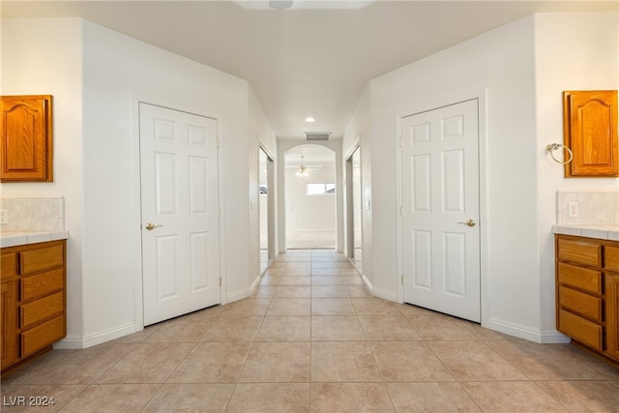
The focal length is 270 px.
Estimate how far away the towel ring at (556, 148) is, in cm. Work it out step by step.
Endpoints: (546, 145), (571, 161)
True size ~ 23.7 cm
Size in pixels = sqrt((571 - 546)**2 + (161 - 145)**2) = 30 px
Depth = focal length * true size / size in pixels = 270 * 23.7 / 30 = 213.3 cm
